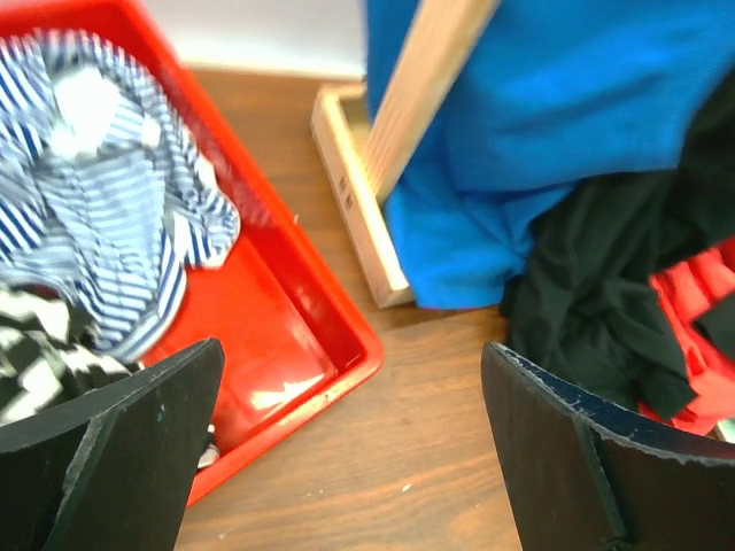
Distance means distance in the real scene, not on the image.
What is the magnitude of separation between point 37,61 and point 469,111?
13.75 inches

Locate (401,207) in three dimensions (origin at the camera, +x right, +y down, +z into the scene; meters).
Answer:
(0.026, -0.069, 0.432)

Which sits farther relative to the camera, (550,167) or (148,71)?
(148,71)

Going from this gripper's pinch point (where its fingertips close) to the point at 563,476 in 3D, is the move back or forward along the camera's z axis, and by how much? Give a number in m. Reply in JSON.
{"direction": "back", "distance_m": 0.062}

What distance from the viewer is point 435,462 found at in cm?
39.6

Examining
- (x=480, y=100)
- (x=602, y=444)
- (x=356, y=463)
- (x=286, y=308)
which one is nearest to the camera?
(x=602, y=444)

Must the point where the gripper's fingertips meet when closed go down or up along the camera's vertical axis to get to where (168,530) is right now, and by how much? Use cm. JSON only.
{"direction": "down", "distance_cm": 3.8}

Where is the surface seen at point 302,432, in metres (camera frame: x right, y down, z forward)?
(-0.061, 0.129, 0.375)

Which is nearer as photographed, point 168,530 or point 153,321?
point 168,530

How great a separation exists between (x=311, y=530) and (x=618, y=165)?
0.355 meters

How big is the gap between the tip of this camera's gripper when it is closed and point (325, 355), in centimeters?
26.0

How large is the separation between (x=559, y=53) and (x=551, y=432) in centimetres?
28.9

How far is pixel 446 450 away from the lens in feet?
1.319

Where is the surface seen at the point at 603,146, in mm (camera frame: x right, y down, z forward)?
(158, -92, 306)

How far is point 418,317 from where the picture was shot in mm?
449

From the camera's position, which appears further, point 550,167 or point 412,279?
point 412,279

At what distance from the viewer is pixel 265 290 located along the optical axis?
0.414m

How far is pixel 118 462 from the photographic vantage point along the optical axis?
0.087 meters

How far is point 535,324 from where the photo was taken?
1.353ft

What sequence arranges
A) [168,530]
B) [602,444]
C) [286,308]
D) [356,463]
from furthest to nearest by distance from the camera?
[286,308], [356,463], [168,530], [602,444]

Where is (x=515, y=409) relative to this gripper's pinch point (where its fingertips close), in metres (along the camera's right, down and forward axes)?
(0.044, 0.009, -0.034)

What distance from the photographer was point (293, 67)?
540mm

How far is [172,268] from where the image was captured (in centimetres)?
37.3

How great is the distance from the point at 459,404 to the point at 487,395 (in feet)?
0.980

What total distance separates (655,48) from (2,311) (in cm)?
45.1

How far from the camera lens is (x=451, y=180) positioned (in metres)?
0.441

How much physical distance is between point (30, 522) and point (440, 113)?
0.375 m
